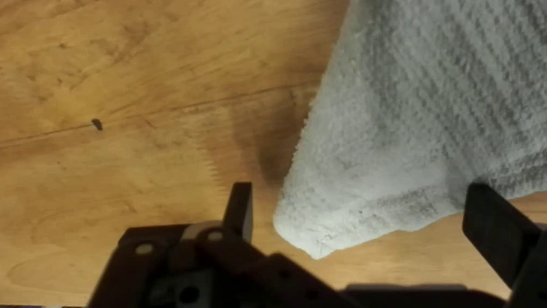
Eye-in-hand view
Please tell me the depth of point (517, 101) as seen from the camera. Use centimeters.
12.2 cm
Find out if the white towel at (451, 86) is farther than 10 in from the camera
no
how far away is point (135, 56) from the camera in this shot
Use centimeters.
15.2 cm
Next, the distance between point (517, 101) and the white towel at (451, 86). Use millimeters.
21 mm
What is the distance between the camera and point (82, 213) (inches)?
8.9 in
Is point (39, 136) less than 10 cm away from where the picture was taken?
no
